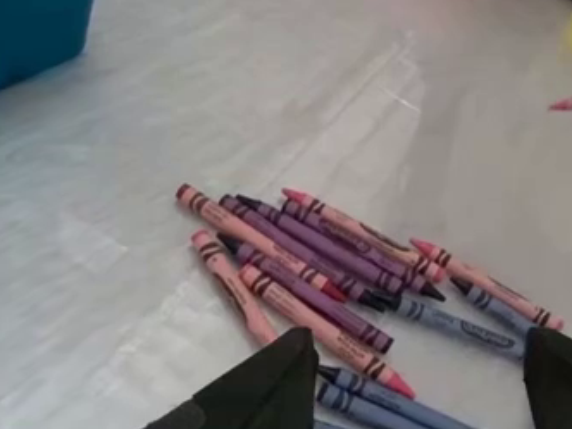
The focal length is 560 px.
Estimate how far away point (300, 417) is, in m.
0.092
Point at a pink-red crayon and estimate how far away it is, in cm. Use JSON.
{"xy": [219, 217], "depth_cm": 24.9}
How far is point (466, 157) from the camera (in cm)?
36.3
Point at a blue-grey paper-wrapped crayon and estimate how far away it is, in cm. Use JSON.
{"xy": [350, 405], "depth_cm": 21.6}
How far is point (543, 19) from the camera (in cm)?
56.3
